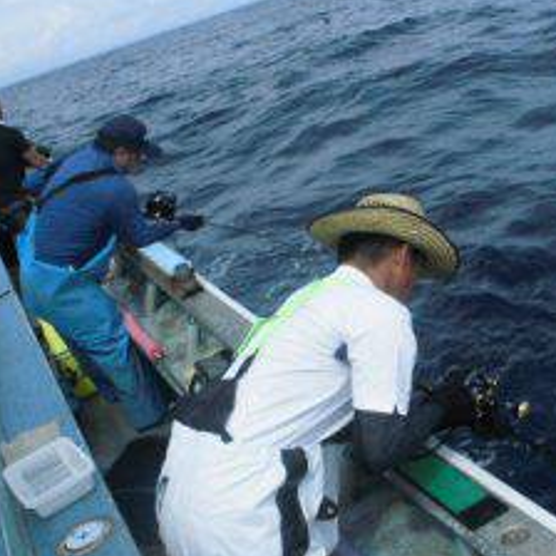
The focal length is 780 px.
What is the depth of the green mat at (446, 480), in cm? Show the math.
Edge pixels: (415, 459), (475, 506)
Real size ≈ 32.3 cm
Size in pixels = √((475 − 415)² + (506 − 459)²) = 76 px
Depth = focal length × real size / size in pixels = 780 × 32.3 / 76 = 331.5 cm
